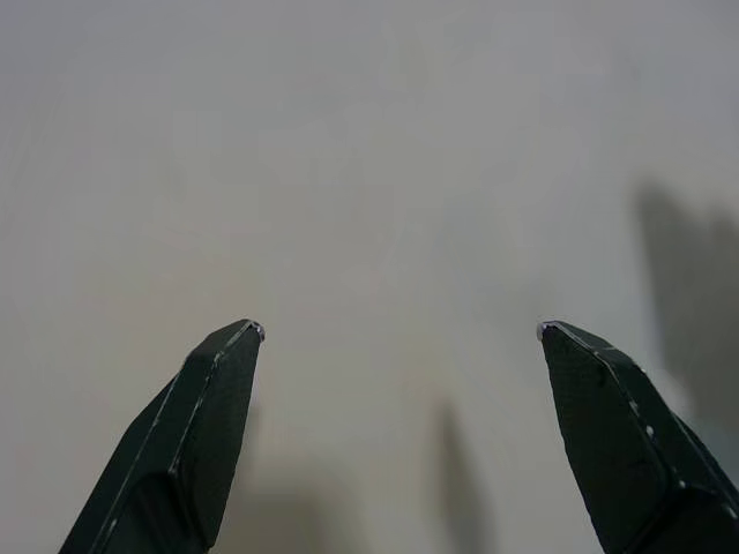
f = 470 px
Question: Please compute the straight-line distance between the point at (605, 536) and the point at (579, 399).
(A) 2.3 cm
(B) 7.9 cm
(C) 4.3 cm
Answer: (A)

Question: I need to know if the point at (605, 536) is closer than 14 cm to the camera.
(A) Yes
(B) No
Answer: (A)

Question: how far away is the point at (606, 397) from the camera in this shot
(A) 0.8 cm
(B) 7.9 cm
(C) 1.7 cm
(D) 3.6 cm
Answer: (B)

